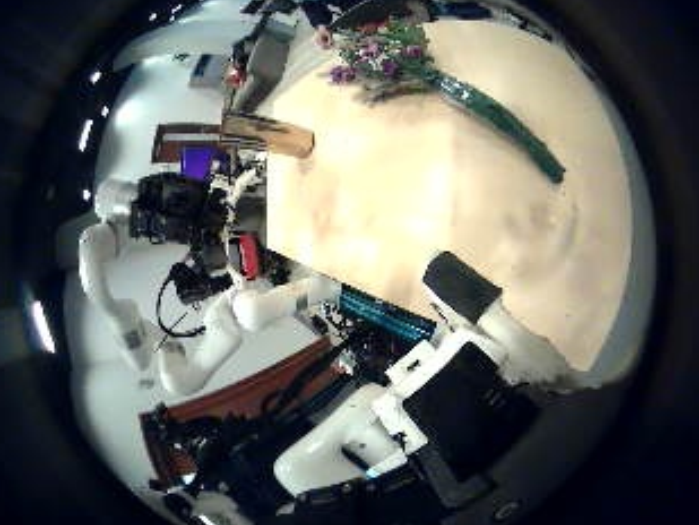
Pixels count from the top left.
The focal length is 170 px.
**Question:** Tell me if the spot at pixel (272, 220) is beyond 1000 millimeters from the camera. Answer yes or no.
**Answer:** no

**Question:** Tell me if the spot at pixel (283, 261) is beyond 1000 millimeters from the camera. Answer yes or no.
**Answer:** yes

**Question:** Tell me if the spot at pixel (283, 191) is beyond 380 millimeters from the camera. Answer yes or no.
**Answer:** yes

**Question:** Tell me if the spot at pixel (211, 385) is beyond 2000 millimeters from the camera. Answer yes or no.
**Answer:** no

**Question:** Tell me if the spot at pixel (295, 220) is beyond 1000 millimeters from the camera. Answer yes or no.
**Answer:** no

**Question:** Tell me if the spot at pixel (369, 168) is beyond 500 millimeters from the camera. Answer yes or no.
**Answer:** no

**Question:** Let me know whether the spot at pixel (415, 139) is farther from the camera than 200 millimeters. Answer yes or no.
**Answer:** yes

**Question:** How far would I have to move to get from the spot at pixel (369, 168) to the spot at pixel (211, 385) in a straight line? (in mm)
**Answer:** 1955

